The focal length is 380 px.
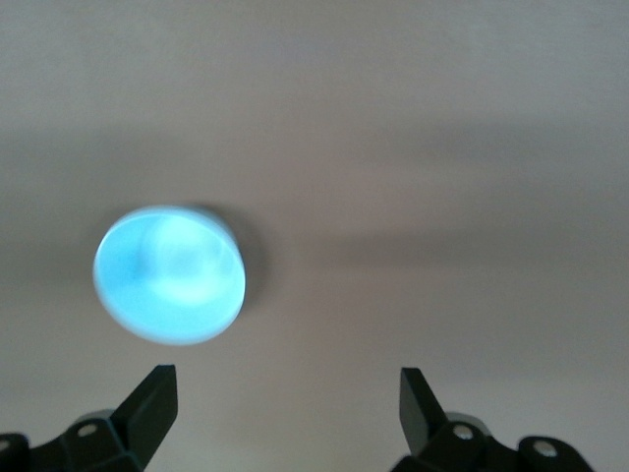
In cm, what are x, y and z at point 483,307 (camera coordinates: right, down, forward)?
(16.6, 7.0, 37.9)

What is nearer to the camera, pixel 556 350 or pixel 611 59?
pixel 611 59

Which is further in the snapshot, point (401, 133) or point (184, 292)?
point (184, 292)

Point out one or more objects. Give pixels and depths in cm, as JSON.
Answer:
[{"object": "bowl", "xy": [169, 273], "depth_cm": 35.0}]

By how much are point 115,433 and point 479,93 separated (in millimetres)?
318

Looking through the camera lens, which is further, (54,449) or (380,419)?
(380,419)

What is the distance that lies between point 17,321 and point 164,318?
5.95 inches

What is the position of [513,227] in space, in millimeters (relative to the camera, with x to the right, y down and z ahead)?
(180, -9, 347)

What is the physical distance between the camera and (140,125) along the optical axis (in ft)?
0.988

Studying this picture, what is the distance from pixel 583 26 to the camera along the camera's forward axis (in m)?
0.286

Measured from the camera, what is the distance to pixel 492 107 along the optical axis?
0.306m

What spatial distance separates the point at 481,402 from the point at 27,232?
1.606 feet

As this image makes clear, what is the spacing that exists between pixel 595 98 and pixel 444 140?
125 millimetres

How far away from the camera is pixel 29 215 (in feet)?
1.066

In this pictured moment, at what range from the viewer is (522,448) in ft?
0.320

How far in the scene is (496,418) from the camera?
437 millimetres

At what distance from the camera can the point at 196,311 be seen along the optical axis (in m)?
0.356

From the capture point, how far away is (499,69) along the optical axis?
0.295 metres
